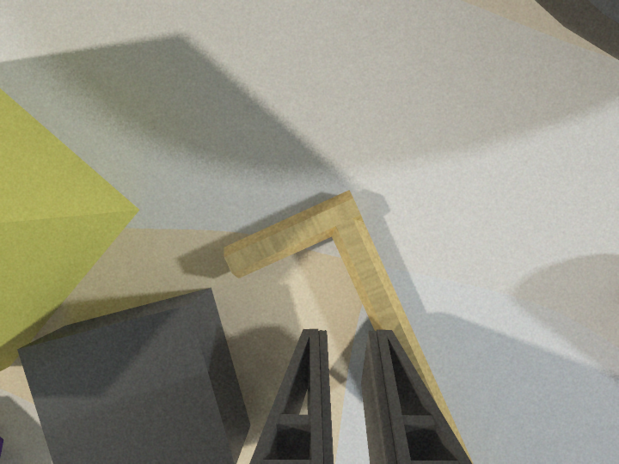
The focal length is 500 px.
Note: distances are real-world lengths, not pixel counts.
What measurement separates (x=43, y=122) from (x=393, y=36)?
7.8 cm

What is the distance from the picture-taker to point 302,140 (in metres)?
0.11

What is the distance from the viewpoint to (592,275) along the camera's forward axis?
106 mm

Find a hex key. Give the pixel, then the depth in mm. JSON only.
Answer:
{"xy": [358, 265], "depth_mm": 102}

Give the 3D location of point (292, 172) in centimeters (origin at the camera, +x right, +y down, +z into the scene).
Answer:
(-0.4, -1.3, 10.8)

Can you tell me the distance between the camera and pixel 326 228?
0.10 meters

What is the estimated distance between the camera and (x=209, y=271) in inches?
4.35

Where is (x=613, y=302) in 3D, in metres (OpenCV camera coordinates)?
(0.064, 0.015, 0.106)

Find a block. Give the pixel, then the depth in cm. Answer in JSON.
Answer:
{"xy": [139, 387], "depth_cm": 9.6}

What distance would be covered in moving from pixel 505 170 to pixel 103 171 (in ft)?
0.28

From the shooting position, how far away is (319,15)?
0.344 feet

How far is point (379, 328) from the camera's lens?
0.342 ft

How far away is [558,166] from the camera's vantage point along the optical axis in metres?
0.10

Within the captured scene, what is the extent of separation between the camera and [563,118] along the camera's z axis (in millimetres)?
104

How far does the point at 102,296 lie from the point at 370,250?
0.06 metres

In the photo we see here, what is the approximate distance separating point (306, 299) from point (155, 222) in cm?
3.7
